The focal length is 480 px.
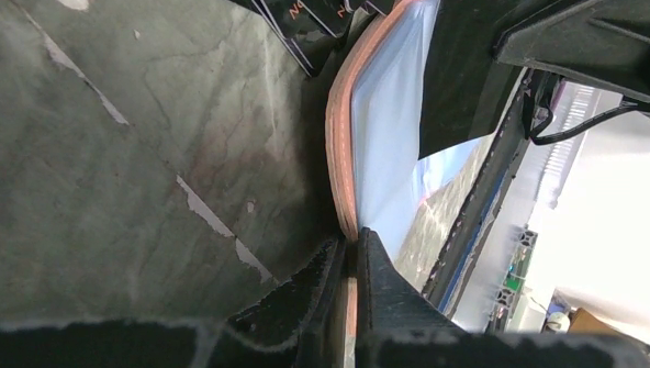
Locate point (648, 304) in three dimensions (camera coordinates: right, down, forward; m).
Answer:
(1.369, 0.513, 1.865)

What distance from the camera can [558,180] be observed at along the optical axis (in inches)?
30.27

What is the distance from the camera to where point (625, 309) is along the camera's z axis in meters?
2.023

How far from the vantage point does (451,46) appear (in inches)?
6.57

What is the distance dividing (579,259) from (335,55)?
2.048 metres

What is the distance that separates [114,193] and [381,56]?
0.245ft

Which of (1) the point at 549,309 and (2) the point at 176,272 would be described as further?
(1) the point at 549,309

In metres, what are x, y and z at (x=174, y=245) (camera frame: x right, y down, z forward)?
(-0.030, 0.012, 0.099)

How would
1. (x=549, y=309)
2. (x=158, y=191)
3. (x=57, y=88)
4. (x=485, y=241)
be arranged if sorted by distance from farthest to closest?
(x=549, y=309), (x=485, y=241), (x=158, y=191), (x=57, y=88)

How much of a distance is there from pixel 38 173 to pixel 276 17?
52mm

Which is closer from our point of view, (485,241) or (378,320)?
(378,320)

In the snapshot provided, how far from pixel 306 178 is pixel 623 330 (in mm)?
2673

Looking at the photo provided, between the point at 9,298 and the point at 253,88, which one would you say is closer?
the point at 9,298

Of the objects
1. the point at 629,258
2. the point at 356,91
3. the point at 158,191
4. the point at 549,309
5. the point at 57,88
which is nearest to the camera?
the point at 57,88

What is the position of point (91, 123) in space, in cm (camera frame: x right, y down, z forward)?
(-3.5, -0.9, 7.6)

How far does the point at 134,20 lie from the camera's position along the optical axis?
0.076 m

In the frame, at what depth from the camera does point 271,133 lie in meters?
0.114

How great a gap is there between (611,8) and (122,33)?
0.170 m

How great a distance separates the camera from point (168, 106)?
0.087 m

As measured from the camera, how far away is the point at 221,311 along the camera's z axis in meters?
0.120

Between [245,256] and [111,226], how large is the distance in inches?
1.63

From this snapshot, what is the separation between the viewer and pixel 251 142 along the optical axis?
10.9cm

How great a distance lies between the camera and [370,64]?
0.122m
